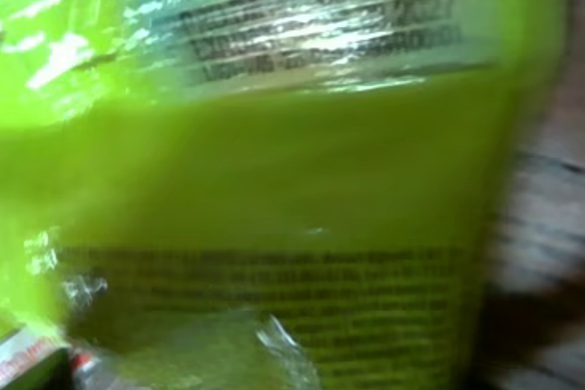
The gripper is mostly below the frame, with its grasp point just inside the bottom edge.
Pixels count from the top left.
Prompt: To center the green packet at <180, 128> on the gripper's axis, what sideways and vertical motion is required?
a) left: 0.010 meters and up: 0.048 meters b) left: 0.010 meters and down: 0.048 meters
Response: a

